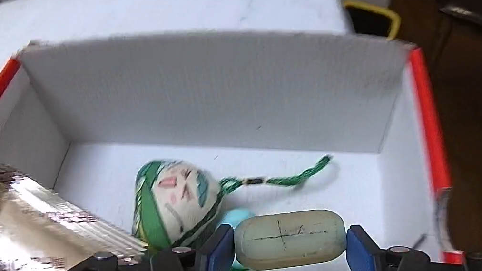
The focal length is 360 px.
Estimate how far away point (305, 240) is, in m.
0.138
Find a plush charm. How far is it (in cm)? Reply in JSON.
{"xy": [178, 198], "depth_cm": 20.6}
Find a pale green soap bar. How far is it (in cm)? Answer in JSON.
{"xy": [305, 237], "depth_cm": 13.8}
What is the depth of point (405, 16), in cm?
171.0
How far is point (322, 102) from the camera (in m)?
0.234
